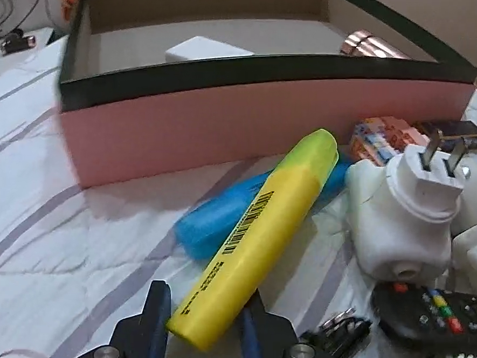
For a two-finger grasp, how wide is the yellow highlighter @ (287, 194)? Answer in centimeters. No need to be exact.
approx. 2 cm

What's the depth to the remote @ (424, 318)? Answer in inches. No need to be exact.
approx. 4 in

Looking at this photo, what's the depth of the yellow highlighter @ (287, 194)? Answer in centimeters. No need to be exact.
approx. 12 cm

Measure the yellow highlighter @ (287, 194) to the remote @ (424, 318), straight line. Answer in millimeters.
approx. 70 mm

